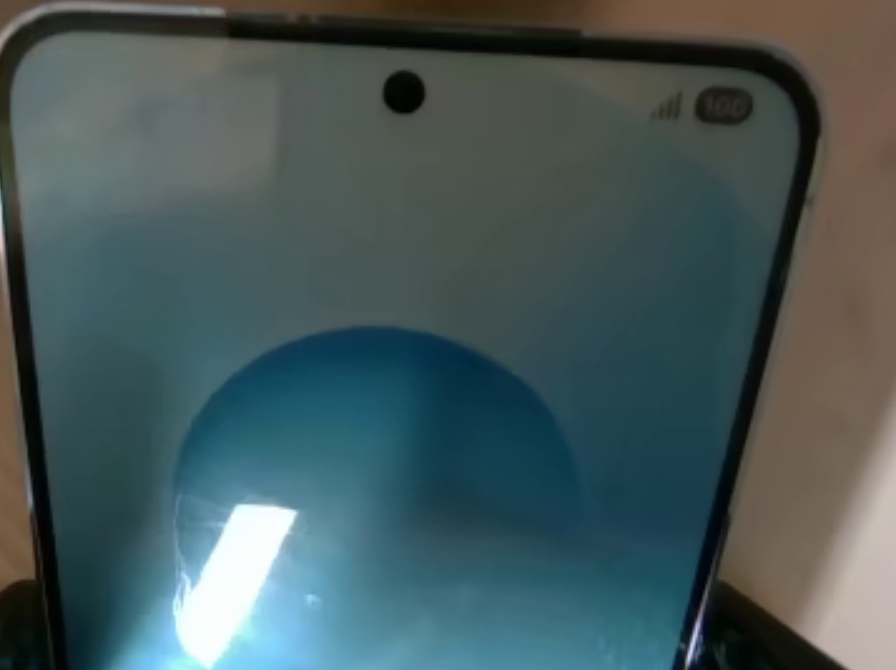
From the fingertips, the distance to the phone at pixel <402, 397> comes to 3.4 cm.
